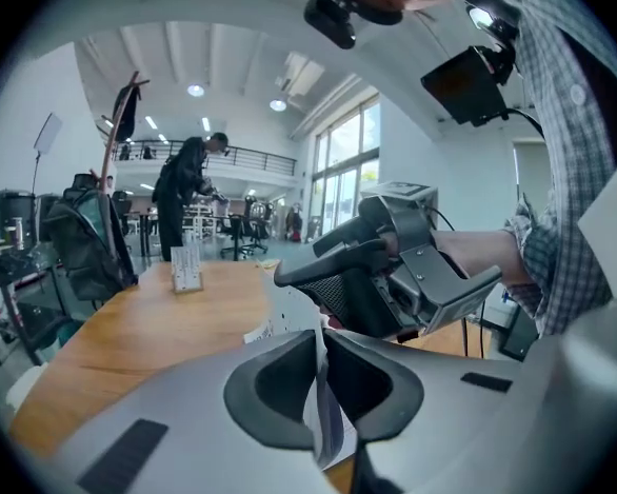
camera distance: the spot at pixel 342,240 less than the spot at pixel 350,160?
Yep.
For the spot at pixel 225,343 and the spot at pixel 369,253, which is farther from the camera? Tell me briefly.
The spot at pixel 225,343, by depth.
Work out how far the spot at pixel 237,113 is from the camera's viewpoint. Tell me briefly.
Close to 4.15 m.
